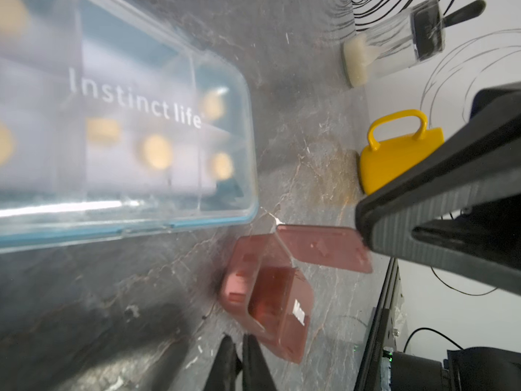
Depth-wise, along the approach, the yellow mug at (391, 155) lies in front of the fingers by 0.26 m.
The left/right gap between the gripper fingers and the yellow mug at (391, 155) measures 0.20 m right.
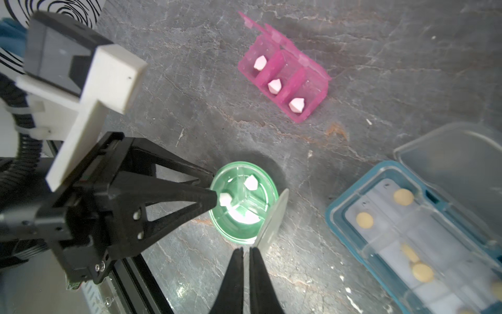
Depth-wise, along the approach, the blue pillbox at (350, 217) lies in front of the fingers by 0.05 m.
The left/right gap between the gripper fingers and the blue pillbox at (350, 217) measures 0.08 m right.
